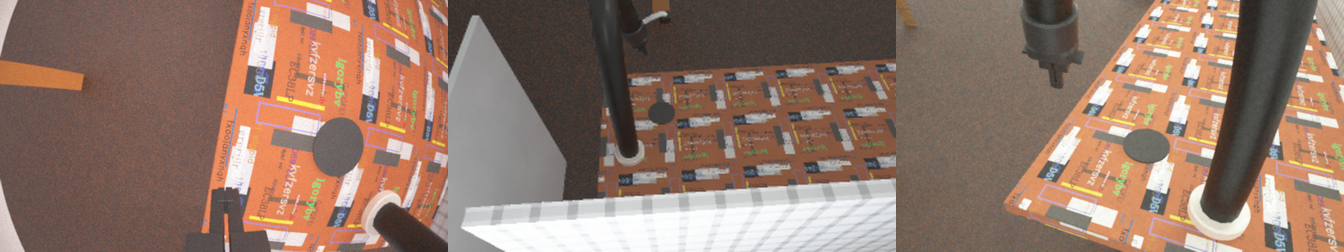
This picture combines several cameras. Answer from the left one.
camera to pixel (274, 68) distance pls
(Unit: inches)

9.6 inches

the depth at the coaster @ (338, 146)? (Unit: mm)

236 millimeters

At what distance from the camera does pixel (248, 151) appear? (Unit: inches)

10.1 inches

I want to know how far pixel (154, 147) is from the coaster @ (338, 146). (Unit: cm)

94.6 centimeters

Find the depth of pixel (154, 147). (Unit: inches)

39.0 inches

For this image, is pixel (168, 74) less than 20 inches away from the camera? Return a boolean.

false

